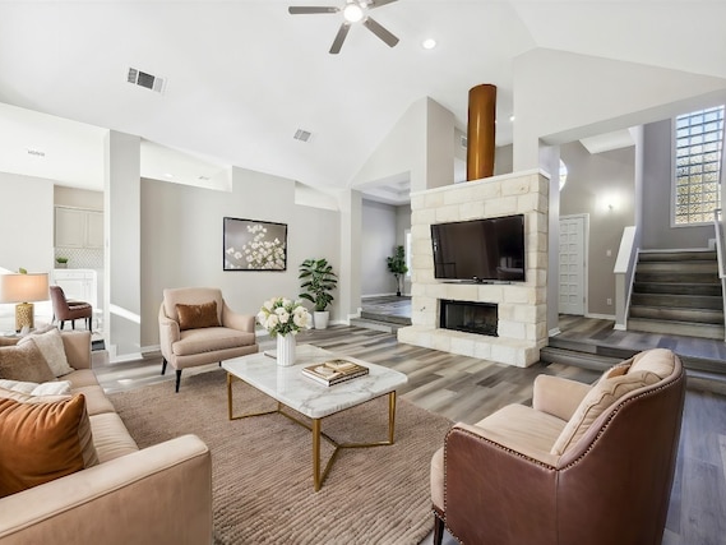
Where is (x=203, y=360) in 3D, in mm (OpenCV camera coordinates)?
(-1539, 851, 3311)

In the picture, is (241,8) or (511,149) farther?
(511,149)

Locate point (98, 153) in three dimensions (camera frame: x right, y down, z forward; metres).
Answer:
(-3.81, -1.72, 4.96)

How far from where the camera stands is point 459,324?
5.10m

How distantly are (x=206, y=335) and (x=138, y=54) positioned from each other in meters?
3.03

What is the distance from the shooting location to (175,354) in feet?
10.5

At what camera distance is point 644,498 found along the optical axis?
1.04m

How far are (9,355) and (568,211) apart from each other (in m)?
8.12

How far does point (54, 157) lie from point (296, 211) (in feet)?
11.7

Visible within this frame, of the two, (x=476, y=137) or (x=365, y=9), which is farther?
(x=476, y=137)

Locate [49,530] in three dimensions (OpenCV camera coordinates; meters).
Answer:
(-0.78, 0.64, 0.85)

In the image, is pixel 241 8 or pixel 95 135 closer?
pixel 241 8

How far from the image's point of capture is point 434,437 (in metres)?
2.40

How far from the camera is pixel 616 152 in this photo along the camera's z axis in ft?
20.9

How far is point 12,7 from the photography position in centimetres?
294

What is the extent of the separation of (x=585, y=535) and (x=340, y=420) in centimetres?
185

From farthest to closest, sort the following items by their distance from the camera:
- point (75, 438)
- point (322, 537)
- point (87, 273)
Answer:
1. point (87, 273)
2. point (322, 537)
3. point (75, 438)

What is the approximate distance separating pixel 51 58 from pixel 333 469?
4538 mm

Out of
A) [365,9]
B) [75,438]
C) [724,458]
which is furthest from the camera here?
[365,9]

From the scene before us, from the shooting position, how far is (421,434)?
2427 millimetres

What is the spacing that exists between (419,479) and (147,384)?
2.90 meters

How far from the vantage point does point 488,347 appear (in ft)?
14.0

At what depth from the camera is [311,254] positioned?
661cm
